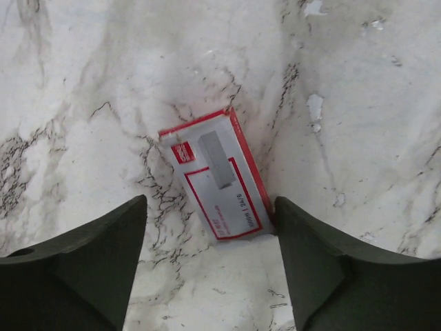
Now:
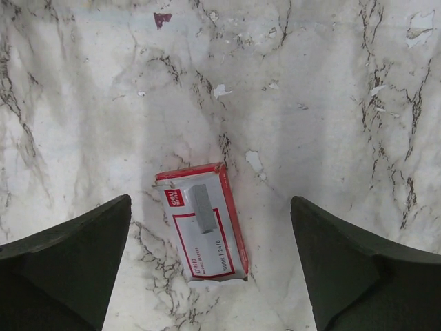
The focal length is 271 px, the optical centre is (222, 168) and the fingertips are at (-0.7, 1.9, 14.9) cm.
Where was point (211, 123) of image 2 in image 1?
[287, 45]
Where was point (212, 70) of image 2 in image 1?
out of view
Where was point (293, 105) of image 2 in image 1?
[387, 56]
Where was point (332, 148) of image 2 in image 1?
[403, 120]
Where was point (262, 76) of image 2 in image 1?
[370, 8]
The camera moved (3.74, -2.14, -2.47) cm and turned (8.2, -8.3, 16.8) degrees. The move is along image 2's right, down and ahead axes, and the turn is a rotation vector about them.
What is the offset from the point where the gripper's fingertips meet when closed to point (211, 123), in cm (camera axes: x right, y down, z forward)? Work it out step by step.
In image 1: (287, 45)
Lens distortion: small
With the camera's turn undone = (287, 45) rotated by (-8.2, 8.3, -16.8) degrees = (292, 67)
Shift in x = 292 - 211 = 81 px
Pixels from centre = 292 - 222 = 70 px
Depth = (focal length * move right - pixels from centre * move ahead) / shift = (271 * 3.74 - 70 * (-2.47)) / 81 = (1013.54 - (-172.9)) / 81 = 1186.44 / 81 = 14.6 cm
Right of the camera = (x - centre x) * depth / focal length = (211 - 222) * 14.6 / 271 = -0.6 cm
Down from the camera = (y - centre y) * depth / focal length = (123 - 168) * 14.6 / 271 = -2.4 cm
From the fingertips = (right, down, depth) - fingertips = (-0.6, -2.4, 14.6) - (-0.7, 1.9, 14.9) = (0.1, -4.3, -0.3) cm
Between the fingers? no
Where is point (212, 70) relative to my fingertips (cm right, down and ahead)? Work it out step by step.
In image 1: out of view, so can't triangulate
Estimated depth ~ 13.9 cm
Right of the camera = (x - centre x) * depth / focal length = (212 - 222) * 13.9 / 271 = -0.5 cm
Down from the camera = (y - centre y) * depth / focal length = (70 - 168) * 13.9 / 271 = -5.0 cm
From the fingertips = (right, down, depth) - fingertips = (-0.5, -5.0, 13.9) - (-0.7, 1.9, 14.9) = (0.2, -6.9, -1.0) cm
Between the fingers? no
